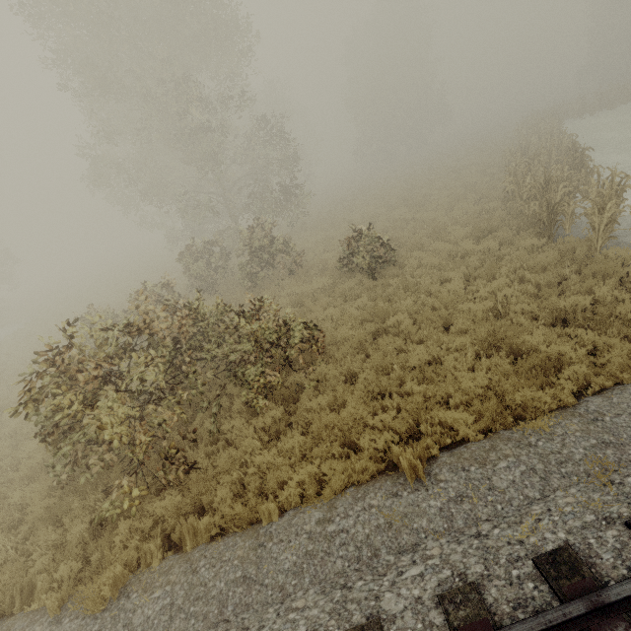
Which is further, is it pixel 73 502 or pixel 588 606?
pixel 73 502

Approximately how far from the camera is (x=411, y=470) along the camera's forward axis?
452 centimetres

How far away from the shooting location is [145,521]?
5.37 meters

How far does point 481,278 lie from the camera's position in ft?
30.6

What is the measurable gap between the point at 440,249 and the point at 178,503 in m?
11.0

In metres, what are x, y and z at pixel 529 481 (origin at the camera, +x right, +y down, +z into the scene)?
(2.72, 2.11, 4.01)

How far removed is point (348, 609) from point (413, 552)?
0.94 m

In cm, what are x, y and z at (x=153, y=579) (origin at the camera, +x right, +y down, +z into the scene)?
(-231, 376, 450)

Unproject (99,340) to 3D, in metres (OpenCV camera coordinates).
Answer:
(-4.35, 0.51, 6.35)

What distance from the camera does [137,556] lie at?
4.85 m

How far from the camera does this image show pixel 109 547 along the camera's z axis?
17.5 feet

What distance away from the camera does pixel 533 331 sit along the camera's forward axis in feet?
21.9

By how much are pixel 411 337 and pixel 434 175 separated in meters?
21.8

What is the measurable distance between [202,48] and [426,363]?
22349 mm

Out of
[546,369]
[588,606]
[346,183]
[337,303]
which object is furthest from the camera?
[346,183]

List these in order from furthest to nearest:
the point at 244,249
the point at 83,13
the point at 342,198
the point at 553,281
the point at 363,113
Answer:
the point at 363,113 → the point at 342,198 → the point at 83,13 → the point at 244,249 → the point at 553,281

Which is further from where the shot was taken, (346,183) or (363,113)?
(363,113)

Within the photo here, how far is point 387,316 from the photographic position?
882 cm

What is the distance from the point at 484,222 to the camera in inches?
481

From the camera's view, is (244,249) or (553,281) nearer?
(553,281)

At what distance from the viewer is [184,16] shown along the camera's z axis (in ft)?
55.4

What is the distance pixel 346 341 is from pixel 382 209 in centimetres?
1412
